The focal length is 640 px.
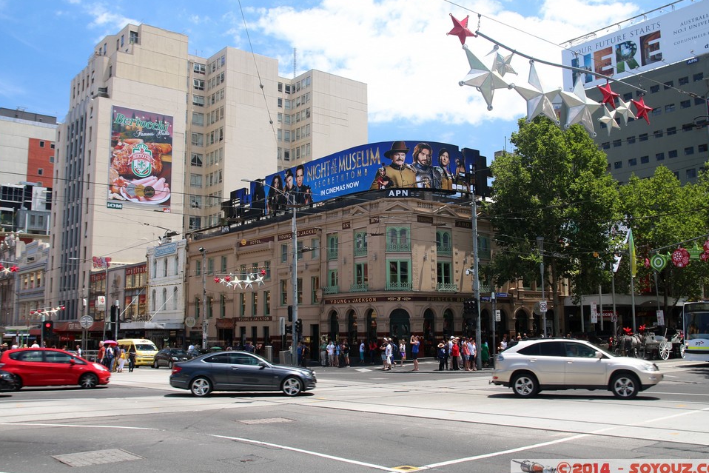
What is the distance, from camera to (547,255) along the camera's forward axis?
42.5m

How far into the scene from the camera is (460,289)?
1777 inches

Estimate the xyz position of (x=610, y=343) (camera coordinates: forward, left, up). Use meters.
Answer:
(37.62, -15.20, -6.36)

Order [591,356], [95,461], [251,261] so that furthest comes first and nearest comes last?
[251,261] > [591,356] > [95,461]

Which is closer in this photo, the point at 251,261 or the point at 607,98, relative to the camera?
the point at 607,98

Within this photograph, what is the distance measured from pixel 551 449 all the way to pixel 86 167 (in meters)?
77.4

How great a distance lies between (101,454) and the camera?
9.79m

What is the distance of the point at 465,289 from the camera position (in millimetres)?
45406

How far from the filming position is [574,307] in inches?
2418

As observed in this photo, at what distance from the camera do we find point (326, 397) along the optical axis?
19.2 metres

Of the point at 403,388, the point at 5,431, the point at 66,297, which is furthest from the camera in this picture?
the point at 66,297

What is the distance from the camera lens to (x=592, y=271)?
4351 centimetres

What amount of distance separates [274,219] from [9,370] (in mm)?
32194

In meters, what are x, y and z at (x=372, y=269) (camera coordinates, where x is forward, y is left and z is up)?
(43.10, -1.23, -2.26)

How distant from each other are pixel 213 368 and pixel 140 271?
50.6m

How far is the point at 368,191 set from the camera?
45594mm

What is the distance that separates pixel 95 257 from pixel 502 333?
4716 cm

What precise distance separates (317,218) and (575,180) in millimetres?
18477

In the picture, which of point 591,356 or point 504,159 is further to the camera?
point 504,159

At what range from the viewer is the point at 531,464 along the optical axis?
8.47m

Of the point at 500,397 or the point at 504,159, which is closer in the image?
the point at 500,397

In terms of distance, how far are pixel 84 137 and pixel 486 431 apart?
259 feet

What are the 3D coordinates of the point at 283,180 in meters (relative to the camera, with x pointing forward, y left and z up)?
(55.92, 6.21, 4.88)
